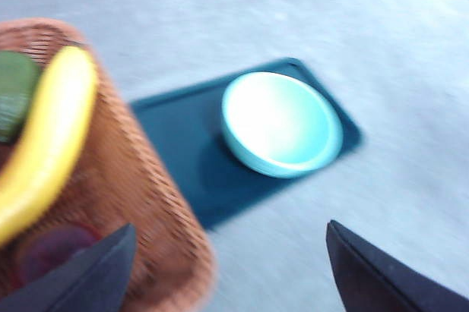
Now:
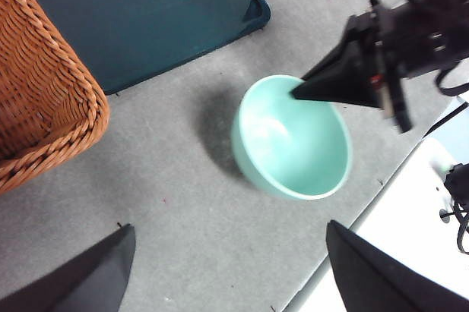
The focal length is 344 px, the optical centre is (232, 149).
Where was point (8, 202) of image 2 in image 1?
out of view
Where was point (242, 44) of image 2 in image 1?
[336, 168]
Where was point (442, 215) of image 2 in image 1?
out of view
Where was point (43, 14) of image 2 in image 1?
[159, 167]
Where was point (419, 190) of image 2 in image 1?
out of view
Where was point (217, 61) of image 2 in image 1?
[310, 189]
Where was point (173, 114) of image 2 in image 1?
[269, 251]
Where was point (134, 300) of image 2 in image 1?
out of view
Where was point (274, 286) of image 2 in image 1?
out of view
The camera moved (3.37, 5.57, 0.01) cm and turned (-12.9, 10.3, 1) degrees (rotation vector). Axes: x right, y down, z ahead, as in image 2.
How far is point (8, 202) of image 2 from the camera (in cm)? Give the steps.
In image 1: out of view, so can't triangulate
Estimated depth ≈ 25.8 cm
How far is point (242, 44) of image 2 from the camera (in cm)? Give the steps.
In image 1: (336, 168)
Lens distortion: small
Without the rotation = (336, 168) rotated by (12.9, -10.3, -1) degrees = (272, 89)
Parallax in y = 89 - 44 = 45 px
Pixels from centre = 89 - 149 = -60 px
Depth = (focal length × move down - pixels from centre × move ahead) / parallax = (344 × 5.57 - (-60) × 0.01) / 45 = (1916.08 - (-0.6)) / 45 = 1916.68 / 45 = 42.6 cm
